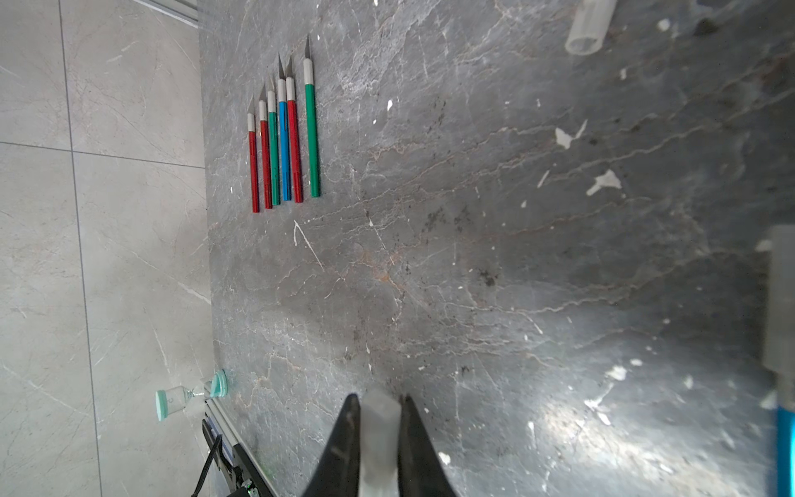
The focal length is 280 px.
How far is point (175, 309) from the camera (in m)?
0.58
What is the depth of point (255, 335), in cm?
39.1
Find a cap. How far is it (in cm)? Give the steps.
Position in the image: (586, 25)
Endpoints: (573, 20), (607, 31)
Apparent size = sqrt((607 - 573)^2 + (31 - 20)^2) = 36 px
Real size: about 1.4 cm
Depth = focal length * real size / apparent size = 280 * 1.4 / 36 = 10.9 cm
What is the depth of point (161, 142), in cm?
54.5
